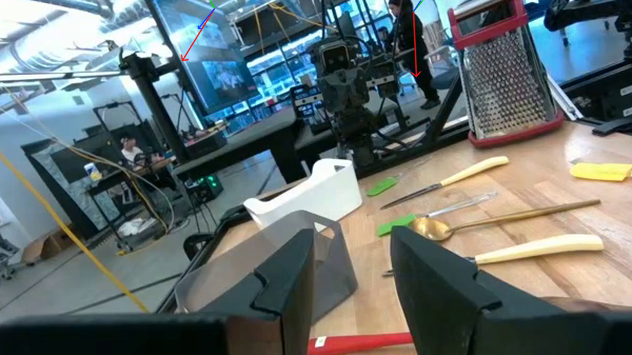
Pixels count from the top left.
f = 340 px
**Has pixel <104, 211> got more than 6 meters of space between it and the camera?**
no

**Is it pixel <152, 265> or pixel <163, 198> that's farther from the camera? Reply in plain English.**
Pixel <163, 198> lies farther out.

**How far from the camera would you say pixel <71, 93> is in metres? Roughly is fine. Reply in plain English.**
The camera is 5.0 meters from pixel <71, 93>.

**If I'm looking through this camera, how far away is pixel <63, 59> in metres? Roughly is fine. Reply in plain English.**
I'd estimate 4.4 meters.

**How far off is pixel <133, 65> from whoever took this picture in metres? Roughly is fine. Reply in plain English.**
About 1.1 meters from the camera.

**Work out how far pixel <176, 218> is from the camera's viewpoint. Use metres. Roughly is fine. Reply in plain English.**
4.6 meters, roughly.

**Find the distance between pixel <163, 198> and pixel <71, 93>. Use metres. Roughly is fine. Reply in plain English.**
About 2.2 meters, straight-line.

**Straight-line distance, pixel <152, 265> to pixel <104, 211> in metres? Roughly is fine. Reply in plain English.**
Roughly 1.6 meters in a straight line.

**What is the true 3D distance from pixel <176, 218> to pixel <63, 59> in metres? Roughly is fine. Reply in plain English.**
They're about 2.5 meters apart.

